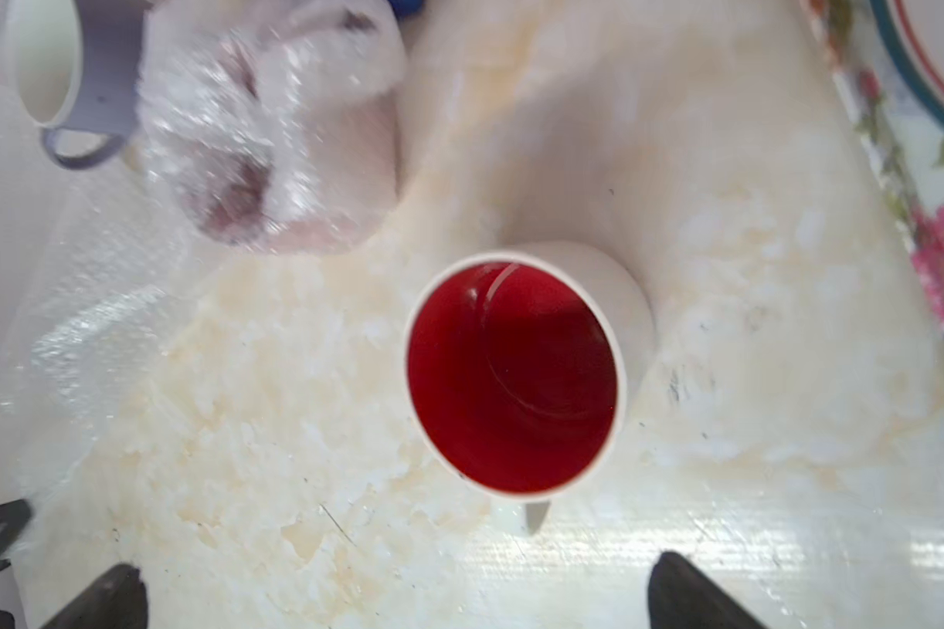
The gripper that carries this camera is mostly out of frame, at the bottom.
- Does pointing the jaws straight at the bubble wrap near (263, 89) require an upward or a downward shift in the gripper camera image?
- up
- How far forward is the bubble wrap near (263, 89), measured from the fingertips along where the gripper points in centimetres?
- about 15.6 cm
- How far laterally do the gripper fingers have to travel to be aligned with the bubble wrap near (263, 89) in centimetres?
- left by 5.6 cm
